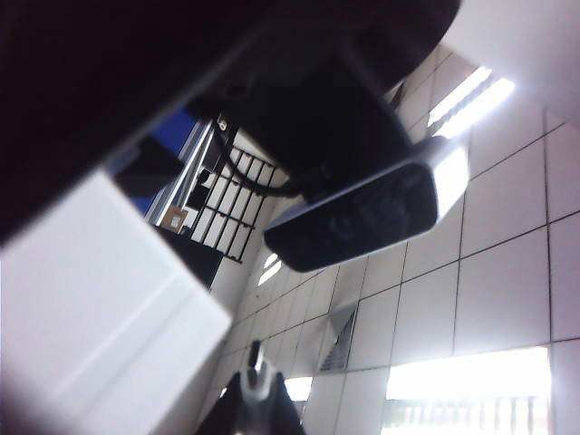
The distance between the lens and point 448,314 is 2033 millimetres.
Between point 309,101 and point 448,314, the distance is 2104 millimetres.
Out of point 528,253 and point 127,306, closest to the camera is point 127,306.
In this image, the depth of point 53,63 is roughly 54 millimetres.
